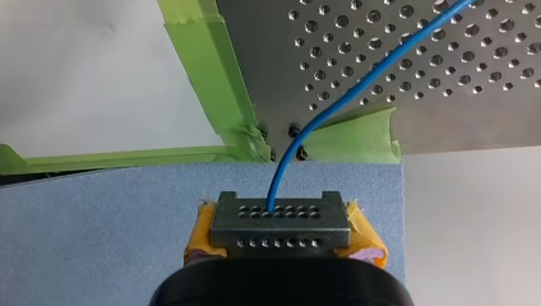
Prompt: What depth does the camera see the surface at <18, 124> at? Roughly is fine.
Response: approximately 383 mm

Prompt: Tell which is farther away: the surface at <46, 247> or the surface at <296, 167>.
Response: the surface at <46, 247>

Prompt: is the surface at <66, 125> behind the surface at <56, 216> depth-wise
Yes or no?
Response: no

